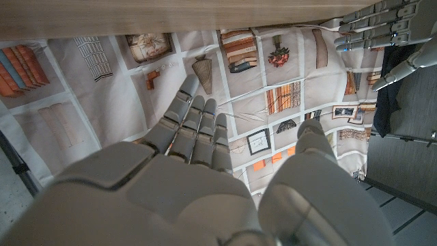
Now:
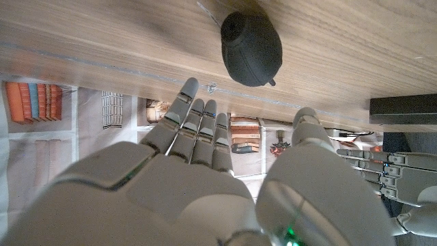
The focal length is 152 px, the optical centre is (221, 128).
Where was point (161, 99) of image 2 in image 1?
[141, 31]
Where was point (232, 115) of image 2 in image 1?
[222, 32]
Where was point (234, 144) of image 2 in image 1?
[231, 64]
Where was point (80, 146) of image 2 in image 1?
[82, 105]
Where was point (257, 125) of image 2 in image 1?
[250, 36]
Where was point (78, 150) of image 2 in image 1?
[82, 109]
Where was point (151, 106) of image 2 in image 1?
[134, 43]
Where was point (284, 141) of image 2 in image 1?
[281, 46]
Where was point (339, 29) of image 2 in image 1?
out of view
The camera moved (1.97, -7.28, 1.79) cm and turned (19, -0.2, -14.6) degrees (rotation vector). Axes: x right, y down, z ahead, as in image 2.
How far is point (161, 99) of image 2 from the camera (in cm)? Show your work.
In image 1: (141, 31)
Lens distortion: small, but non-square pixels can throw off triangulation
Depth by eye ≈ 52.8 cm
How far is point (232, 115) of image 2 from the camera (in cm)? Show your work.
In image 1: (222, 32)
Lens distortion: small, but non-square pixels can throw off triangulation
Depth by eye ≈ 63.9 cm
